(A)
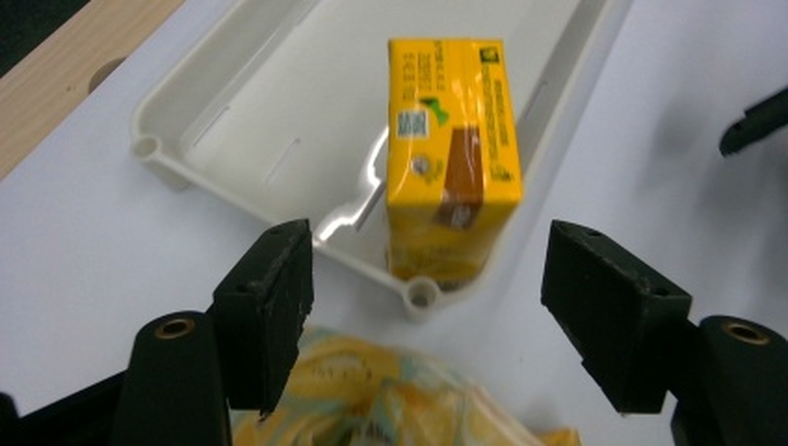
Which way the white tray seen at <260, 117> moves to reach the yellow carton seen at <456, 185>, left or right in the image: right.
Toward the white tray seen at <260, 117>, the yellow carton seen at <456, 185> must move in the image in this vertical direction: up.
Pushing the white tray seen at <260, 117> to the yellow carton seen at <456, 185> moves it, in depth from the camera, closer
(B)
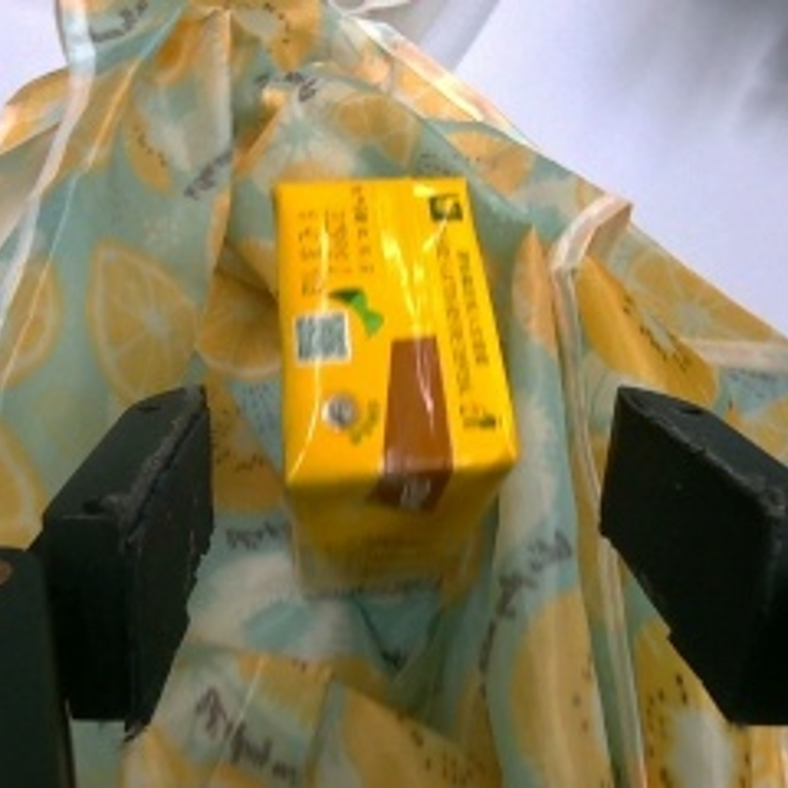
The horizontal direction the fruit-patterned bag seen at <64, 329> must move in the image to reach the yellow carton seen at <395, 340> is right.
